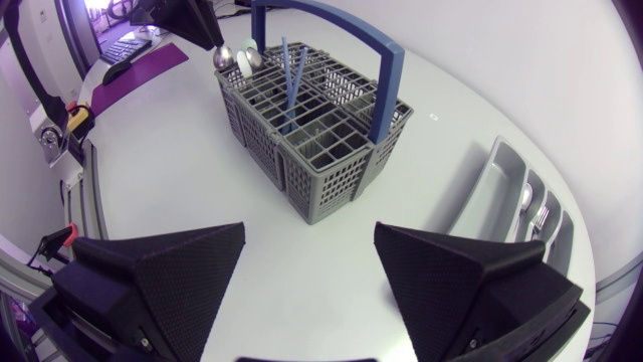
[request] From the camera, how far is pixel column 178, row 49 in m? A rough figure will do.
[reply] about 0.58 metres
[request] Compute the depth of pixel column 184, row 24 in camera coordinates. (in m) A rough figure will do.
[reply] about 0.20 metres
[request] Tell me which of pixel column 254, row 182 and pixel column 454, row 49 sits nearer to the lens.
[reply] pixel column 254, row 182
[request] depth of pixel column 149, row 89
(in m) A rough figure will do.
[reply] about 0.45 metres
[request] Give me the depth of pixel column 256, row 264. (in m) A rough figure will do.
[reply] about 0.25 metres
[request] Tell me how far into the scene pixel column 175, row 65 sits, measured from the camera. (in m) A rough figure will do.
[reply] about 0.52 metres
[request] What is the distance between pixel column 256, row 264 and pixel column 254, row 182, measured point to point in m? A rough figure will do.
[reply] about 0.12 metres
